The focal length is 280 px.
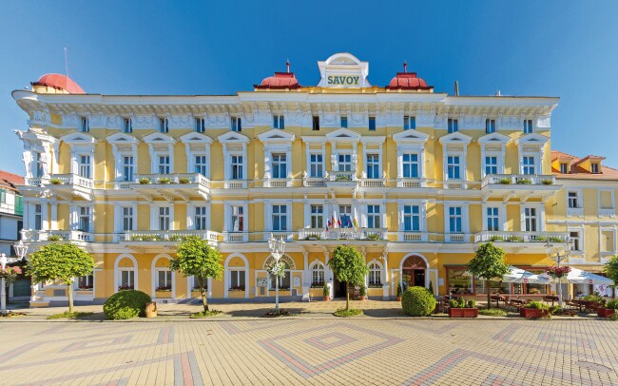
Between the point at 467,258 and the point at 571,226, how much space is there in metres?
9.84

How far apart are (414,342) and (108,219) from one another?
80.9ft

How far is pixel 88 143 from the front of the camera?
77.7 feet

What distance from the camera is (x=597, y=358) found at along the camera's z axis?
36.0 feet

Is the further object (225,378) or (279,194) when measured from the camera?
(279,194)

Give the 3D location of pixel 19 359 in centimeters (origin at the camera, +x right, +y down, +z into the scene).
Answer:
(-1174, 676, 1141)

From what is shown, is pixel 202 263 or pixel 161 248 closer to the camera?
pixel 202 263

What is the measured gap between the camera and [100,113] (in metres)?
24.1

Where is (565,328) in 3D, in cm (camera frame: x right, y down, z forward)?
(1371, 725, 1505)

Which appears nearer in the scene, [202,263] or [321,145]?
[202,263]

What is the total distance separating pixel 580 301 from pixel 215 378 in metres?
23.3

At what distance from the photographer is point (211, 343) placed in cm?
1295

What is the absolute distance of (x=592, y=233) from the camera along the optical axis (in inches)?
947

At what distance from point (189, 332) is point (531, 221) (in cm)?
2687

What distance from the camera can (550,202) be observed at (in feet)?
78.3

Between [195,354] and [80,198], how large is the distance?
64.6 feet

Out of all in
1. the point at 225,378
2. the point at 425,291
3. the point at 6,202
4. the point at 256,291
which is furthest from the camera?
the point at 6,202

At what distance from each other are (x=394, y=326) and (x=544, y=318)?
9.67 meters

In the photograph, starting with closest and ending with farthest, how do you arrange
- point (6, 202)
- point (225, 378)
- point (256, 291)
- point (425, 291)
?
point (225, 378) < point (425, 291) < point (256, 291) < point (6, 202)

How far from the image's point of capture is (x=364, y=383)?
29.8 ft

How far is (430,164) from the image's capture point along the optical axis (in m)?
23.6

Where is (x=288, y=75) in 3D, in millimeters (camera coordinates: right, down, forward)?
(-1884, -10825, 25938)

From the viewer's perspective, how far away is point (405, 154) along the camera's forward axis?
2375cm
